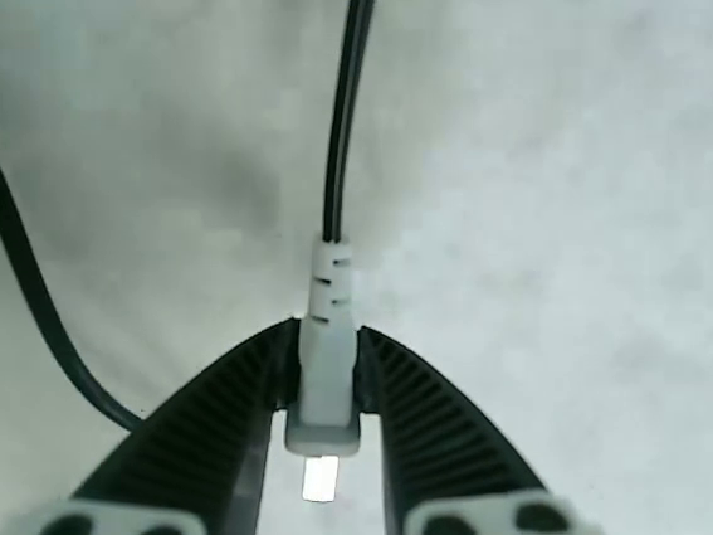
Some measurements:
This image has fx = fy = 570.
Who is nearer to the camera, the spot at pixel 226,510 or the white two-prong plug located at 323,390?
The spot at pixel 226,510
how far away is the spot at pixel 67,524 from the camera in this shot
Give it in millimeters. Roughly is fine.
74 mm
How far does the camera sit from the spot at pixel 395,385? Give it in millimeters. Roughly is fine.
109 mm
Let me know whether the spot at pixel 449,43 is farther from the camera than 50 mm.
Yes
